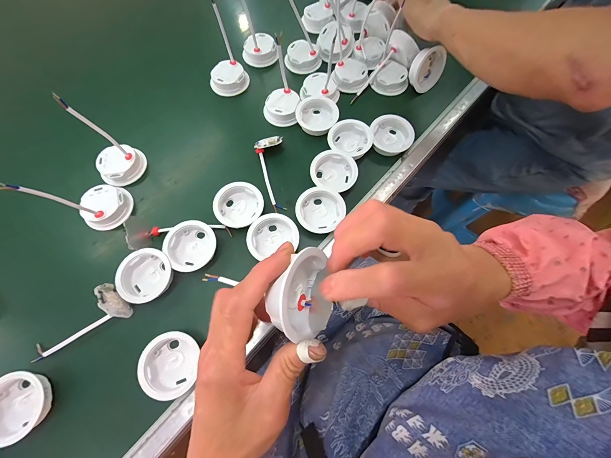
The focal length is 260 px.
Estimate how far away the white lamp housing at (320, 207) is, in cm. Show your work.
Opposite edges: (294, 210), (346, 210)
Physical size ~ 7.8 cm
Apparent size = 346 - 294 = 52 px
Distance = focal length * physical size / apparent size = 260 * 7.8 / 52 = 39.0 cm
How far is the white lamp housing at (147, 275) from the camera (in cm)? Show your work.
Opposite edges: (115, 275), (173, 275)
Physical size ~ 8.0 cm
Apparent size = 173 - 115 = 58 px
Distance = focal length * physical size / apparent size = 260 * 8.0 / 58 = 35.9 cm
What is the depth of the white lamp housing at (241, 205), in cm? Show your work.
Opposite edges: (212, 204), (264, 204)
Physical size ~ 7.9 cm
Apparent size = 264 - 212 = 52 px
Distance = focal length * physical size / apparent size = 260 * 7.9 / 52 = 39.5 cm
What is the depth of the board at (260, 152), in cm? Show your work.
Opposite edges: (272, 136), (275, 212)
Physical size ~ 12.2 cm
Apparent size = sqrt((275 - 272)**2 + (212 - 136)**2) = 76 px
Distance = focal length * physical size / apparent size = 260 * 12.2 / 76 = 41.7 cm
